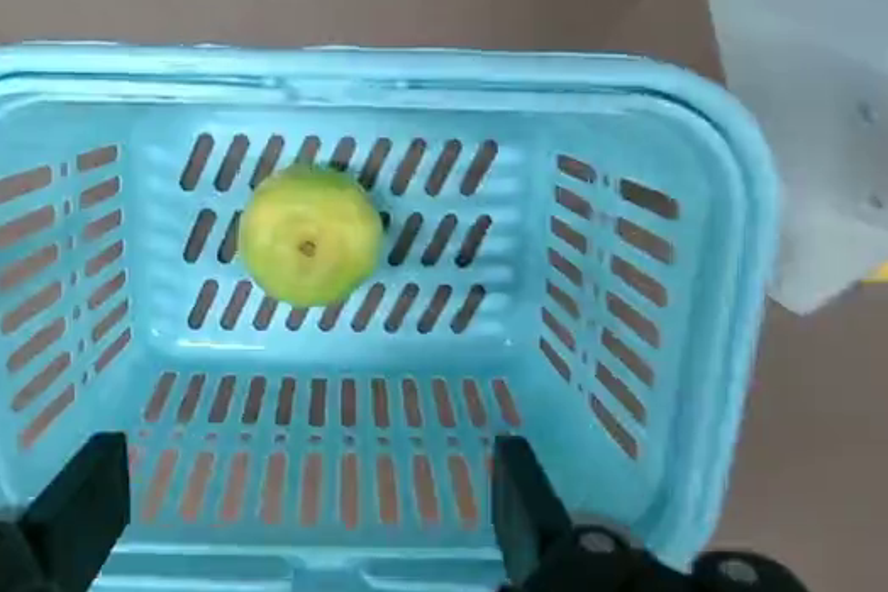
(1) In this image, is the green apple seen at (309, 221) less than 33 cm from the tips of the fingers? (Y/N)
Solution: Y.
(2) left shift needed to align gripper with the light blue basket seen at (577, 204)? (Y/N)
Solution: N.
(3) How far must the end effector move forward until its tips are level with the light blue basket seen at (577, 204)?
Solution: Approximately 21.8 cm.
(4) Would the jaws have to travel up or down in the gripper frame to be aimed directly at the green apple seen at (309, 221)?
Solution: Up.
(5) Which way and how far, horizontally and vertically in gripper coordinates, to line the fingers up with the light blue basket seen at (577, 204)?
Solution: 13.1 cm to the right, then 4.1 cm up.
